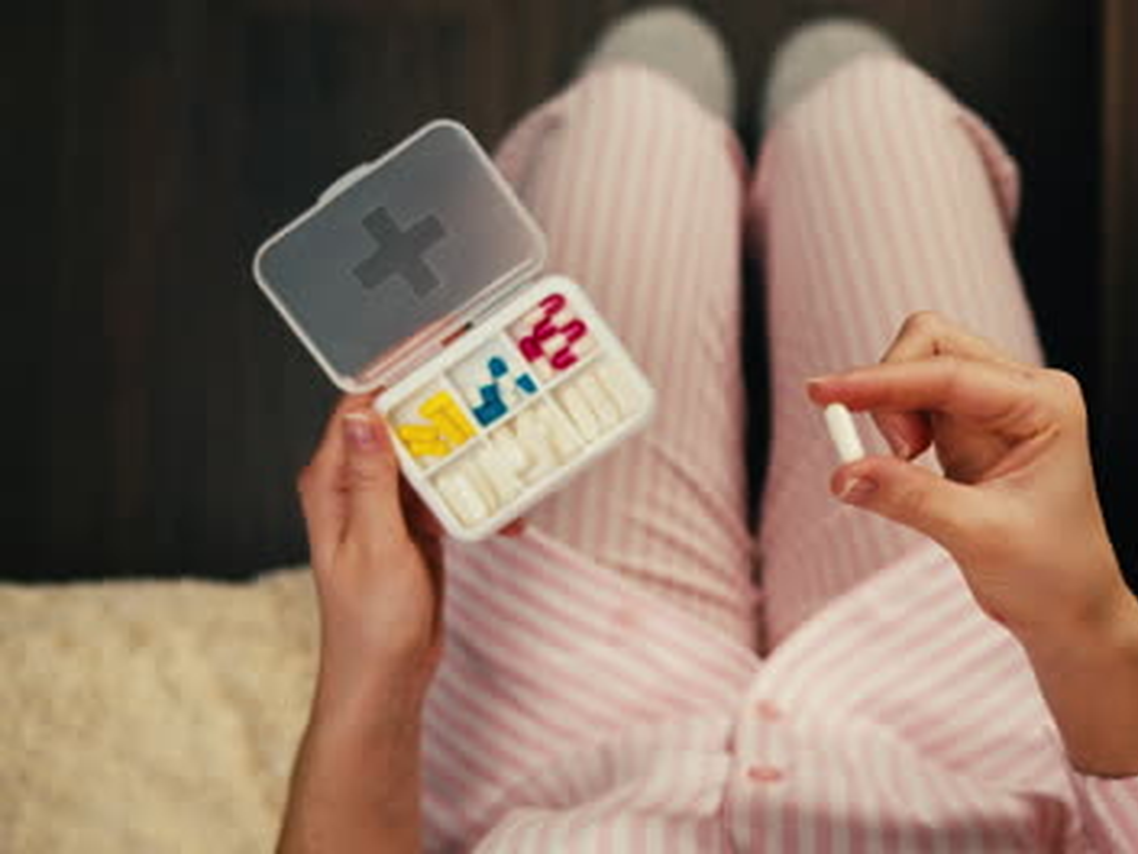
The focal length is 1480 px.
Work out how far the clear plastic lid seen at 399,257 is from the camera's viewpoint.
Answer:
0.541 m
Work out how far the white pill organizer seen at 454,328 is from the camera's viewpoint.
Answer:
0.542 m
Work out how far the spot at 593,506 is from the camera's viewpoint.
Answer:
0.608 m
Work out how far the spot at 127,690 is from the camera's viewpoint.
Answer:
0.640 m
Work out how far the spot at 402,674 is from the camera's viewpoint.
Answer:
0.516 m
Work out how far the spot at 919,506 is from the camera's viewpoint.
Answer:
0.419 m
